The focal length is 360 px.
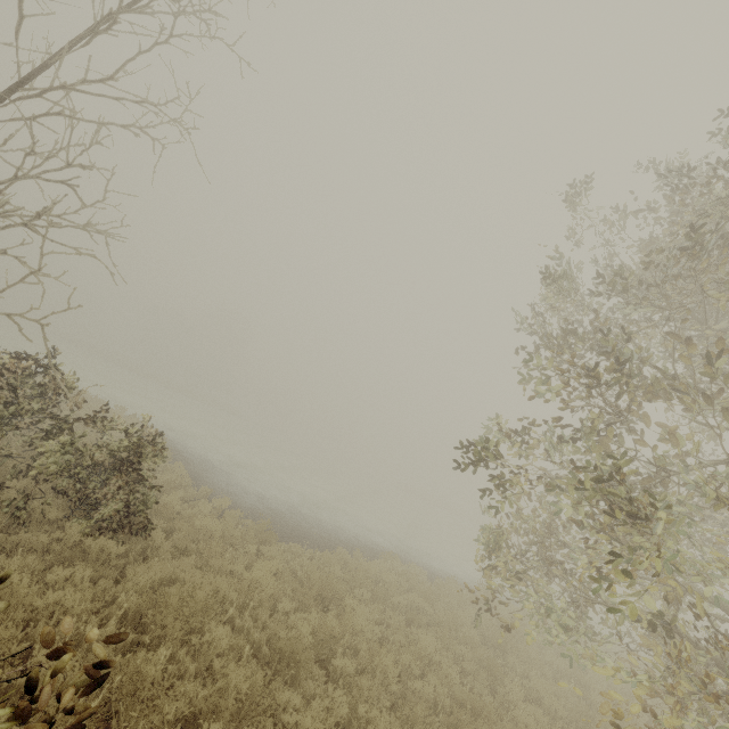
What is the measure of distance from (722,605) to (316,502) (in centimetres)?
1680

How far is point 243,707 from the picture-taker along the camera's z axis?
4512 millimetres

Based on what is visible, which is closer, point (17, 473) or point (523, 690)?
point (17, 473)

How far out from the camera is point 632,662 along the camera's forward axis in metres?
4.89

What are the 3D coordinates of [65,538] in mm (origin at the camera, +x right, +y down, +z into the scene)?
(-4807, 2792, 5859)

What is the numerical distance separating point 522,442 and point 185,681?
599 cm

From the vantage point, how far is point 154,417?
24.4 m

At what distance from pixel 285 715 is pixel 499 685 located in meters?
6.03

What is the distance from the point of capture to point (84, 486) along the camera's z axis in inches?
264

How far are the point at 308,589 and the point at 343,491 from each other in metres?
23.9

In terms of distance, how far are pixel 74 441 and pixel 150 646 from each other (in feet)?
12.2

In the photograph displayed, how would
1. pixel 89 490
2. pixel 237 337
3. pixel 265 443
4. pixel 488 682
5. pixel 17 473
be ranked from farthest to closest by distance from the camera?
pixel 237 337 → pixel 265 443 → pixel 488 682 → pixel 17 473 → pixel 89 490

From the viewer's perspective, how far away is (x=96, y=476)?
23.7ft

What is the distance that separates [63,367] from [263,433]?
81.5 feet

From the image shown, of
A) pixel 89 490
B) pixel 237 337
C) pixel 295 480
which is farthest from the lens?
pixel 237 337

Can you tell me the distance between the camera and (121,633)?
1.74 metres

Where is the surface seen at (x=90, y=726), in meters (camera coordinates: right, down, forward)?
(-2.88, 3.80, 3.83)

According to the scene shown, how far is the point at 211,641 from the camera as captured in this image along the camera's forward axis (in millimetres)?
5301

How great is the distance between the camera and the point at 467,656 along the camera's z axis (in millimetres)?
8609

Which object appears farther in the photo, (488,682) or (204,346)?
(204,346)

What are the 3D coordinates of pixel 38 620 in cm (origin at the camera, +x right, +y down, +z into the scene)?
(-400, 314, 447)
